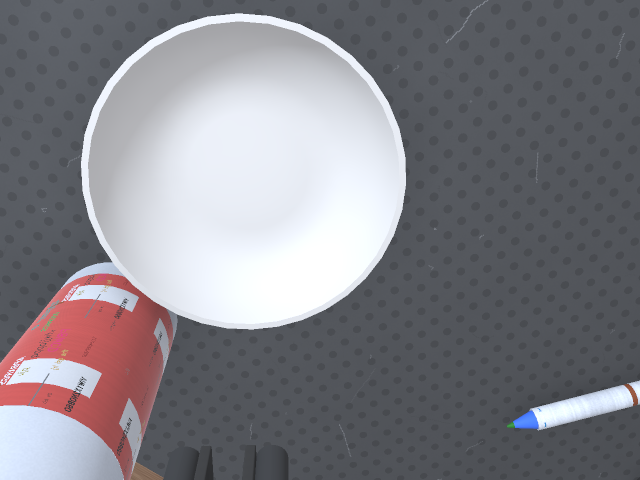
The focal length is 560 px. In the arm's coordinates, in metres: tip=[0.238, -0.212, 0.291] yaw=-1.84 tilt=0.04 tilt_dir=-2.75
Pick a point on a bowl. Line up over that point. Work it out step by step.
Bowl: pixel (243, 171)
Where the gripper would land: (256, 175)
Offset right in the image ≈ -0.006 m
Offset up in the image ≈ 0.002 m
Image right, in the arm's axes = (cos(yaw), sin(yaw)) = (cos(-1.84), sin(-1.84)) = (-0.266, -0.964)
Image up, in the arm's axes = (-sin(yaw), cos(yaw)) = (0.964, -0.266)
Move = offset right × image right + offset up × image up = -0.006 × (-0.266, -0.964) + 0.002 × (0.964, -0.266) = (0.004, 0.005) m
Goal = tip + move = (0.238, -0.212) + (0.004, 0.005) = (0.242, -0.207) m
Distance to move = √(0.004² + 0.005²) = 0.006 m
Lined up before moving (within 0.02 m)? 0.006 < 0.02, so yes
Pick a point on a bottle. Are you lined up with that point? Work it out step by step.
Bottle: pixel (65, 390)
Where the gripper would land: (256, 175)
Offset right in the image ≈ -0.065 m
Offset up in the image ≈ -0.050 m
Image right, in the arm's axes = (cos(yaw), sin(yaw)) = (cos(-1.84), sin(-1.84)) = (-0.266, -0.964)
Image up, in the arm's axes = (-sin(yaw), cos(yaw)) = (0.964, -0.266)
Move = offset right × image right + offset up × image up = -0.065 × (-0.266, -0.964) + (-0.050) × (0.964, -0.266) = (-0.031, 0.076) m
Goal = tip + move = (0.238, -0.212) + (-0.031, 0.076) = (0.207, -0.136) m
Distance to move = √((-0.031)² + 0.076²) = 0.082 m
Lined up (within 0.02 m)? 0.082 ≥ 0.02, so no
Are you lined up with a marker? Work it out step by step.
Marker: pixel (621, 397)
Where the gripper would land: (256, 175)
Offset right in the image ≈ 0.209 m
Offset up in the image ≈ -0.133 m
Image right, in the arm's axes = (cos(yaw), sin(yaw)) = (cos(-1.84), sin(-1.84)) = (-0.266, -0.964)
Image up, in the arm's axes = (-sin(yaw), cos(yaw)) = (0.964, -0.266)
Move = offset right × image right + offset up × image up = 0.209 × (-0.266, -0.964) + (-0.133) × (0.964, -0.266) = (-0.184, -0.166) m
Goal = tip + move = (0.238, -0.212) + (-0.184, -0.166) = (0.054, -0.378) m
Distance to move = √((-0.184)² + (-0.166)²) = 0.248 m
Lined up (within 0.02 m)? 0.248 ≥ 0.02, so no
